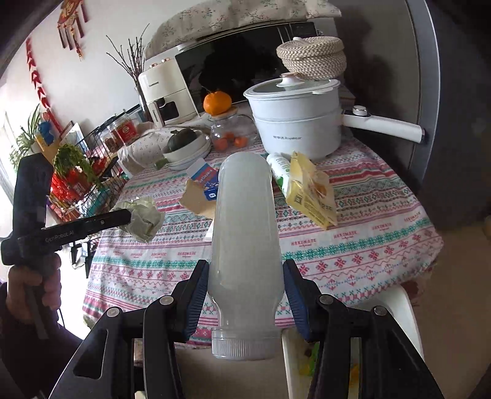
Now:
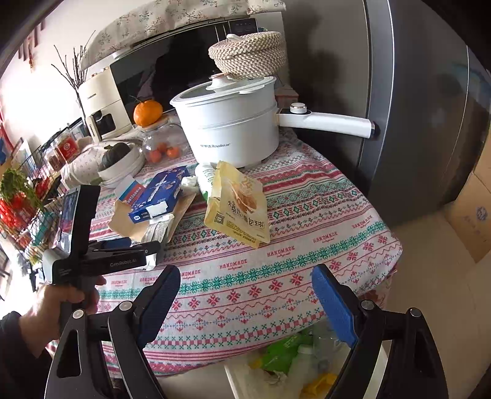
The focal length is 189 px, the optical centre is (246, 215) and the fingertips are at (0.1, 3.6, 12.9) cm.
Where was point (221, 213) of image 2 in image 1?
[300, 195]
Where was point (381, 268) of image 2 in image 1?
[425, 257]
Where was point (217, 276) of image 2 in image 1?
[289, 251]
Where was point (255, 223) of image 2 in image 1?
[326, 207]
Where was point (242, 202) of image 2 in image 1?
[315, 188]
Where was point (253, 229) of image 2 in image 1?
[324, 212]
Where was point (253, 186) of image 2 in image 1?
[323, 177]
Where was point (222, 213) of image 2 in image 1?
[300, 195]
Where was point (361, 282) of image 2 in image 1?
[409, 267]
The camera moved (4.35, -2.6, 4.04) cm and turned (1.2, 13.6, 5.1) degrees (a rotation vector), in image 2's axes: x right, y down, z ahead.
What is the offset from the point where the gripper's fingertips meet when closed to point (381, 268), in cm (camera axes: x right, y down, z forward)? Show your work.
In image 1: (425, 257)
Lens distortion: too large to triangulate
Depth ≈ 20.6 cm
Right of the camera ≈ 18.6 cm
Down from the camera ≈ 7.2 cm
Offset = (right, down, depth) − fingertips = (18.6, 7.2, 20.6) − (0.1, 3.6, 12.9) = (18.5, 3.6, 7.7) cm
Between the fingers? no
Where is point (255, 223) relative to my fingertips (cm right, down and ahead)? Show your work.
In image 1: (326, 207)
Lens distortion: too large to triangulate
Depth ≈ 26.6 cm
Right of the camera = (x − centre x) × depth ÷ focal length = (255 − 246) × 26.6 ÷ 189 = 1.3 cm
Down from the camera = (y − centre y) × depth ÷ focal length = (223 − 215) × 26.6 ÷ 189 = 1.1 cm
Offset = (right, down, depth) − fingertips = (1.3, 1.1, 26.6) − (0.1, 3.6, 12.9) = (1.2, -2.5, 13.7) cm
Between the fingers? no
